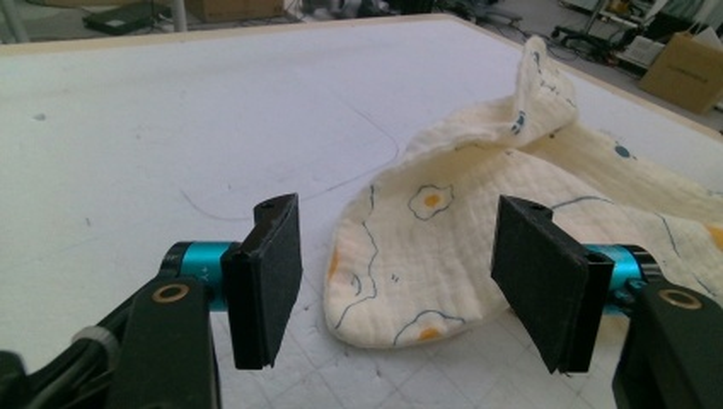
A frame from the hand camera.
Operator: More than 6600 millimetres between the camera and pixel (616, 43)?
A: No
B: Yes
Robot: A
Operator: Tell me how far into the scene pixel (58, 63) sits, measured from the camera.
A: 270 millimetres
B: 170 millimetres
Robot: A
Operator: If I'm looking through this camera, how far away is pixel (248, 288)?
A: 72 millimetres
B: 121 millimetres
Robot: A
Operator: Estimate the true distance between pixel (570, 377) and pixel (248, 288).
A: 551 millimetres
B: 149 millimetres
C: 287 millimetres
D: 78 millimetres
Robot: B
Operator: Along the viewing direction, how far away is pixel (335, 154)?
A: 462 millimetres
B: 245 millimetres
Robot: B
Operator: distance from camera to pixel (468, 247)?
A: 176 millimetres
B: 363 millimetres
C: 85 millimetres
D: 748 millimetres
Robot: A
